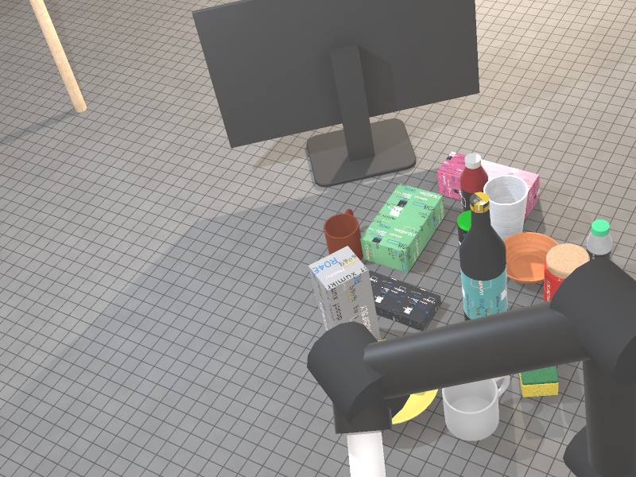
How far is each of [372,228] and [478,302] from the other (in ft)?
0.981

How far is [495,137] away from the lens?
207.0 centimetres

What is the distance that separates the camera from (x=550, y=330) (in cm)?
105.5

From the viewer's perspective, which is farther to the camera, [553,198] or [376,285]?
[553,198]

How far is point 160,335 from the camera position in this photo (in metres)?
1.826

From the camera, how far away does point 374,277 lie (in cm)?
181.2

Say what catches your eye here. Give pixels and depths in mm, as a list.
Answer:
- monitor (337, 74): 1915 mm
- box (402, 227): 1842 mm

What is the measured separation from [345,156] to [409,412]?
67.5 cm

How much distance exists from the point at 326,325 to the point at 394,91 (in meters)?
0.570

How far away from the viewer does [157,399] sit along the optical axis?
1722 millimetres

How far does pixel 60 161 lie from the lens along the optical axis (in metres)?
2.252

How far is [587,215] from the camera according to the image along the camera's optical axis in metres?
1.869

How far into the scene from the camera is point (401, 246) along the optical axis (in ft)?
5.934

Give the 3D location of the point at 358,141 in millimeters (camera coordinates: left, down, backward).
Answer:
(-86, -203, -2041)

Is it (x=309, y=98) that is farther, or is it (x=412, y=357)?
(x=309, y=98)

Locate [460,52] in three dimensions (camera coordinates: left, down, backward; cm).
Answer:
(-28.8, -37.4, -195.6)

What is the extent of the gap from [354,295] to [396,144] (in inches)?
23.12

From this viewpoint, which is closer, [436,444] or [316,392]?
[436,444]
